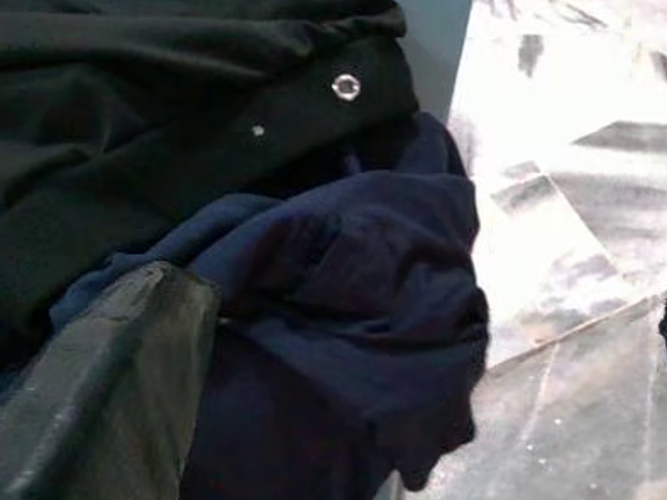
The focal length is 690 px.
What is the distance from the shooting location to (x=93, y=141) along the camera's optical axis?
1.056ft

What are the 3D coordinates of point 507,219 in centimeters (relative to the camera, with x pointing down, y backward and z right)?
(-5.0, -111.3, 28.9)

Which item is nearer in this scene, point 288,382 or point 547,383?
point 288,382

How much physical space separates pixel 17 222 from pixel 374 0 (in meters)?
0.24

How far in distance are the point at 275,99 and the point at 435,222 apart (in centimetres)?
10.6

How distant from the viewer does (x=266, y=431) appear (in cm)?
30.6

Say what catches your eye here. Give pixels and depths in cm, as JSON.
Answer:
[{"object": "metal snap", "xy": [347, 85], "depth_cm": 37.3}, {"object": "navy garment", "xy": [336, 333], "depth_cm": 30.8}]

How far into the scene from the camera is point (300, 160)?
0.35m

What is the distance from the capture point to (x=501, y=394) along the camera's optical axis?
915mm

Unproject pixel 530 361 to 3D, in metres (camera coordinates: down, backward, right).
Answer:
(0.160, -0.940, 0.280)

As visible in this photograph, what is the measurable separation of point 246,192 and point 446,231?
0.357 ft

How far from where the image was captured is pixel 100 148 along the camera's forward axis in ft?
1.05

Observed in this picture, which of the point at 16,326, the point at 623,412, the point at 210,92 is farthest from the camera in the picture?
the point at 623,412

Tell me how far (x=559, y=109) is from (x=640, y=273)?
40.6 cm

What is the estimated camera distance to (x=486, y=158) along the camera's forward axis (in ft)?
3.96

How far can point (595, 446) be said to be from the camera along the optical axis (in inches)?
33.62

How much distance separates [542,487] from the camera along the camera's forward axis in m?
0.83

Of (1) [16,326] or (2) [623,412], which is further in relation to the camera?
(2) [623,412]
